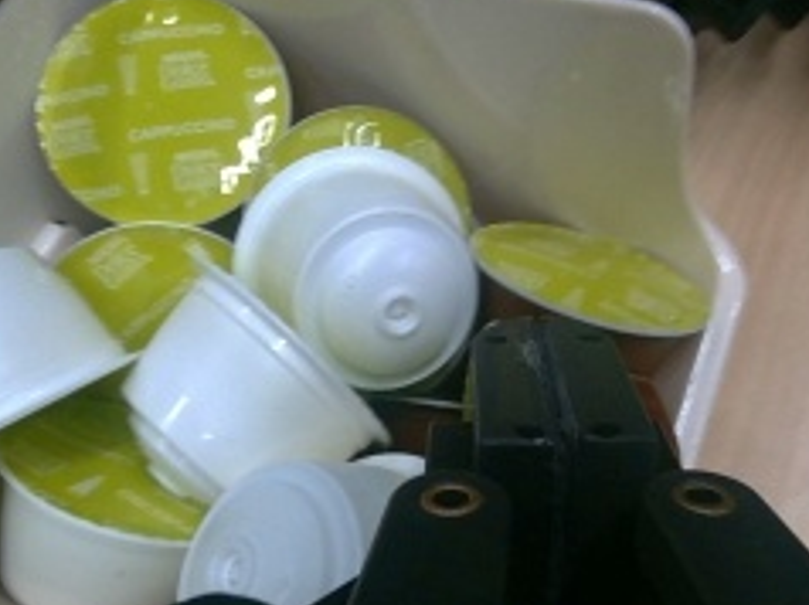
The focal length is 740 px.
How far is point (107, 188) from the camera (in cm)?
15.5
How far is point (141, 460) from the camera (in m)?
0.14
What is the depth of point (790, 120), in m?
0.25
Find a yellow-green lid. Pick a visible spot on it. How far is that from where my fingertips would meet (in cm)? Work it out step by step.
Where the fingertips would meet: pixel (528, 406), depth ≈ 11.4 cm
Yellow-green lid: pixel (161, 100), depth ≈ 15.6 cm
Ahead = object depth - fingertip depth = 15.6 - 11.4 = 4.2 cm
Right of the fingertips ≈ -7.4 cm
Down from the fingertips ≈ -6.2 cm
Distance = √(ahead² + right² + down²) = √(4.2² + (-7.4)² + (-6.2)²) = 10.5 cm
